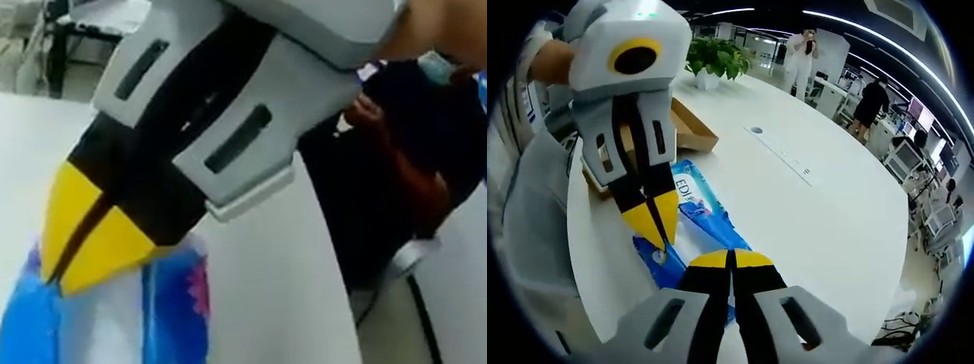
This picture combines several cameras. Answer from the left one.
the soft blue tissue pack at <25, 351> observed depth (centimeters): 9.5
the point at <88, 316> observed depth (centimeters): 11.4
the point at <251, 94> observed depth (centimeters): 11.1
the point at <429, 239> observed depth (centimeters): 94.8
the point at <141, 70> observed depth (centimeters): 11.7
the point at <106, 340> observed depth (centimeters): 11.3
